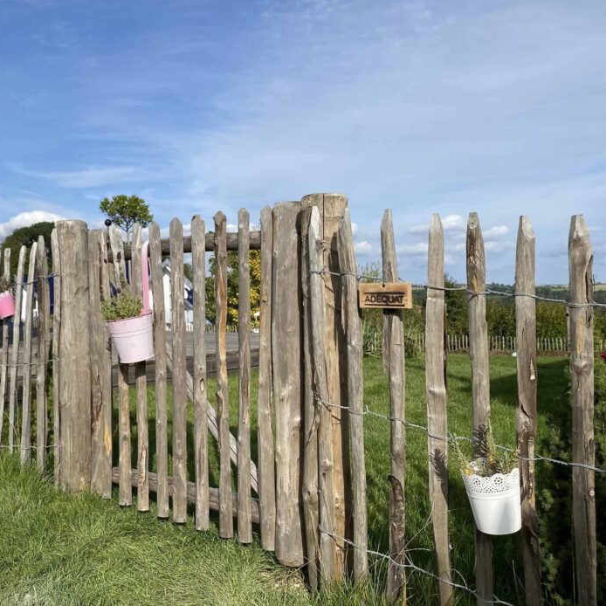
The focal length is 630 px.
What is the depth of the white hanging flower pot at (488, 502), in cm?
234.0
